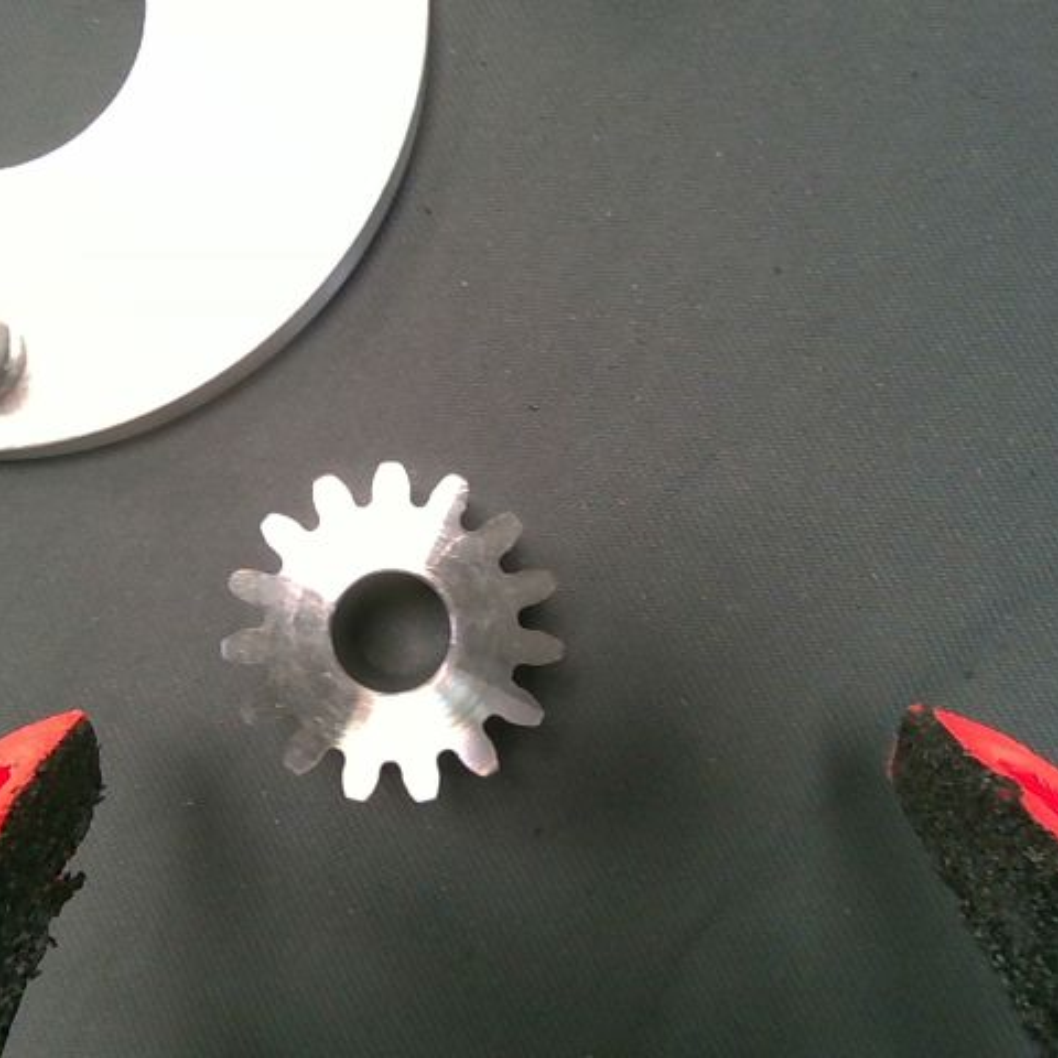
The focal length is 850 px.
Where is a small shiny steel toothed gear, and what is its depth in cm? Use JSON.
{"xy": [395, 534], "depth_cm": 10.5}
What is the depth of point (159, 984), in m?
0.12
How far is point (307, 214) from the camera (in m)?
0.12
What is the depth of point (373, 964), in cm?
12.2
